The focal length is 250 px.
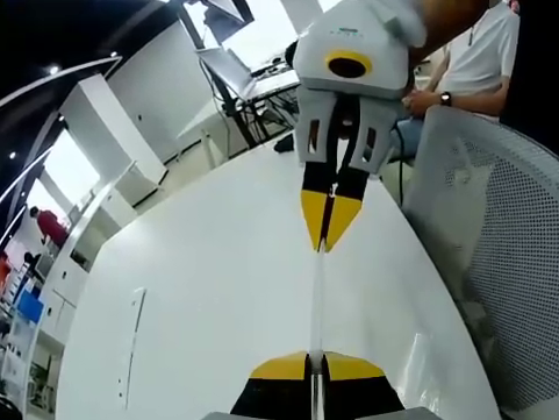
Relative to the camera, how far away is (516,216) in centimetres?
16.3

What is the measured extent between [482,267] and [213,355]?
15.29 inches

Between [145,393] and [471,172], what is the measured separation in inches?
23.99

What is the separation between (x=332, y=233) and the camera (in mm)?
189

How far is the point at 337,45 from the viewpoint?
0.105 m

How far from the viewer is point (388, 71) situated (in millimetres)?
107

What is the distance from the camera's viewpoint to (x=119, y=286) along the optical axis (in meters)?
0.624

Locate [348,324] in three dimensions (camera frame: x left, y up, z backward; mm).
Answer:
(-80, -135, -262)

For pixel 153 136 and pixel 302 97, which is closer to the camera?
pixel 302 97

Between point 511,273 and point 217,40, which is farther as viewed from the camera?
point 217,40

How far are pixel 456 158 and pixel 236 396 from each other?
41.1cm

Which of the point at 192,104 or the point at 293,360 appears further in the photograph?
the point at 192,104

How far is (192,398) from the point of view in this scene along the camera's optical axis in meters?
0.269

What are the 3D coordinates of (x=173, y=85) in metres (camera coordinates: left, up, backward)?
(2.106, 2.440, -4.034)

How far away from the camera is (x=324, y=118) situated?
17.4cm

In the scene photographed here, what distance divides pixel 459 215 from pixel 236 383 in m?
0.363

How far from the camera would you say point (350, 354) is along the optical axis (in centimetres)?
23.3

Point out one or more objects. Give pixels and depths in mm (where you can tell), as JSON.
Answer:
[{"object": "white table", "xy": [188, 330], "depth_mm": 370}, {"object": "clear zip bag", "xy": [315, 301]}, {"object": "thin strip", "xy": [128, 348], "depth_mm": 409}, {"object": "white shirt", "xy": [485, 45]}]
